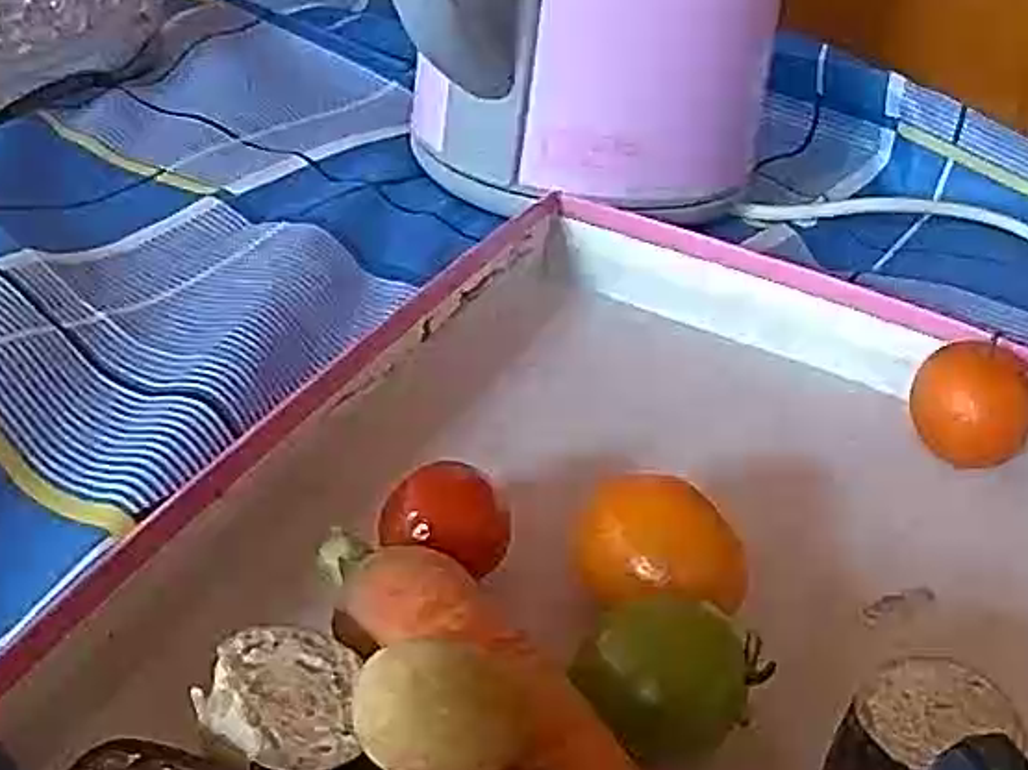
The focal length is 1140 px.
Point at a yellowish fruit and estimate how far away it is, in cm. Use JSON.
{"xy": [432, 711], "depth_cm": 17.1}
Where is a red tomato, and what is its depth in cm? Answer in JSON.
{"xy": [447, 513], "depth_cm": 23.7}
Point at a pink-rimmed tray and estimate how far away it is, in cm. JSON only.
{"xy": [358, 443], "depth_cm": 28.0}
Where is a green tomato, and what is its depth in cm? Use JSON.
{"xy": [665, 674], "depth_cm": 20.4}
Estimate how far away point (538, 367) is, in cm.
33.6
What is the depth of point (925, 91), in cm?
52.3
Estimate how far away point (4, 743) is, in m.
0.181
